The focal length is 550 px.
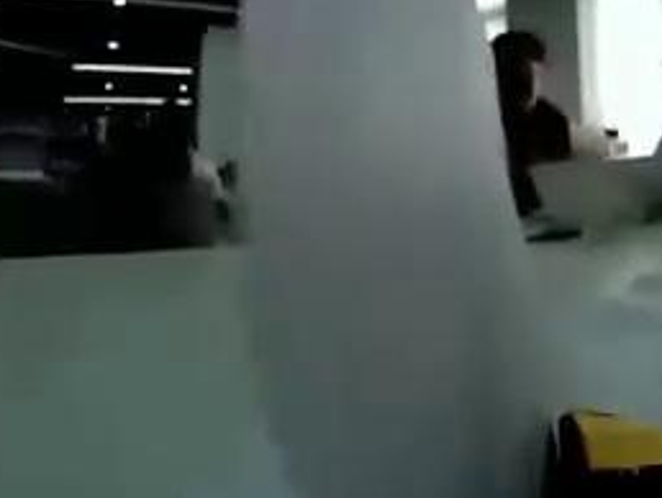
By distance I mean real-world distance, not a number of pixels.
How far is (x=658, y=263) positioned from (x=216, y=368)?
0.551m

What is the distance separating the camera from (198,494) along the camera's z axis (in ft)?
0.712

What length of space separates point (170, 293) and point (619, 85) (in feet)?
9.322

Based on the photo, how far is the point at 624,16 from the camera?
98.84 inches

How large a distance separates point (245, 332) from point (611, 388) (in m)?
0.309

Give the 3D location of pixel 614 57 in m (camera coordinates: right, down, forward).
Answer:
(1.572, -1.085, 2.623)

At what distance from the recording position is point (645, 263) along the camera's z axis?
0.615 metres

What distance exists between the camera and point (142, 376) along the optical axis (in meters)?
0.364

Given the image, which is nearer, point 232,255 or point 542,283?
point 542,283

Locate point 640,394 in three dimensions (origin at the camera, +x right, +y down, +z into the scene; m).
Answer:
(0.162, 0.087, 0.258)

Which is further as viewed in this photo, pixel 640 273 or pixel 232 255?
pixel 232 255

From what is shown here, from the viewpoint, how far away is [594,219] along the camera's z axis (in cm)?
108.7

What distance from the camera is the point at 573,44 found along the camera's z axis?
2.863 meters

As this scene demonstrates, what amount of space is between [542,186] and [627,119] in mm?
1879

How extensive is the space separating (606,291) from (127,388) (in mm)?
449

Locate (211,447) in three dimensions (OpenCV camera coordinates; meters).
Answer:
(-0.067, 0.100, 0.261)

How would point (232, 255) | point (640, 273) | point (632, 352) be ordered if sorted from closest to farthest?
1. point (632, 352)
2. point (640, 273)
3. point (232, 255)

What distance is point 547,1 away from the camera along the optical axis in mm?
3010

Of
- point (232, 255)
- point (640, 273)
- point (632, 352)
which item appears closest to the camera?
point (632, 352)

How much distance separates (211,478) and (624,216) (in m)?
1.101

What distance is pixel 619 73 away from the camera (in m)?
2.608

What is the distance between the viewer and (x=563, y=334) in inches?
15.20
